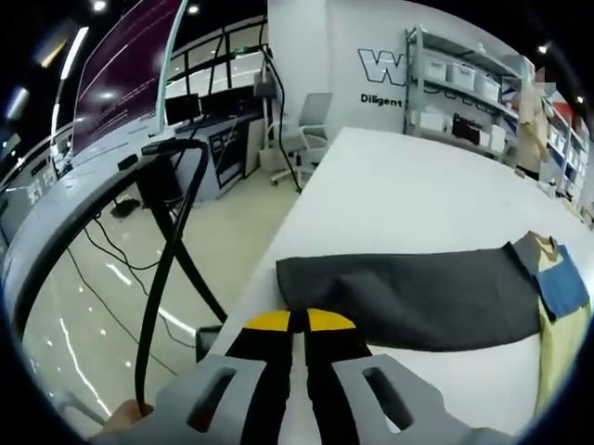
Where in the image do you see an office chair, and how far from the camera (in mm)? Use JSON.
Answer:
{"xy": [311, 130], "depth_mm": 1767}

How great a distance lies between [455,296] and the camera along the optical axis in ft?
0.444

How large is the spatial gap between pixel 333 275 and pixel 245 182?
221.4 cm

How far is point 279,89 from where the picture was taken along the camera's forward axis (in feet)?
6.053

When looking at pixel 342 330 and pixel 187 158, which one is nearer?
pixel 342 330

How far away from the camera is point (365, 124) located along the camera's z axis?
2162 mm

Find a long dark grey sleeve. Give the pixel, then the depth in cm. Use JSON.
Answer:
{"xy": [408, 297], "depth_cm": 14.4}

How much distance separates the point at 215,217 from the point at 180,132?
3.083ft

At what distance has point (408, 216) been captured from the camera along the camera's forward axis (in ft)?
0.816

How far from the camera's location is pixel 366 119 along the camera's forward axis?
2123 millimetres

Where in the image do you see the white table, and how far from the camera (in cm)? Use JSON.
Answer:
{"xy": [399, 185], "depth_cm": 32.6}

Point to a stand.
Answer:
(168, 230)

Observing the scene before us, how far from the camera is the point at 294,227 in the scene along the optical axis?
23.9cm

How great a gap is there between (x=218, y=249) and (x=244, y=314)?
132.1cm

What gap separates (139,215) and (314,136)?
89.47 inches

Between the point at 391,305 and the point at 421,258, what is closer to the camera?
the point at 391,305

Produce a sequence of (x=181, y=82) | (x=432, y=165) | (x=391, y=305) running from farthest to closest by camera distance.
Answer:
(x=181, y=82) > (x=432, y=165) > (x=391, y=305)

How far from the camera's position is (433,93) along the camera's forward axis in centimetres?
162.0

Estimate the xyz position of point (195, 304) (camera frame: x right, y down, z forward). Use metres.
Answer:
(-0.629, 0.486, 0.973)

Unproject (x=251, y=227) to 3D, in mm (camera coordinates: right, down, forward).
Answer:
(-398, 40, 1520)

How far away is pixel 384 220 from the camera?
0.243m
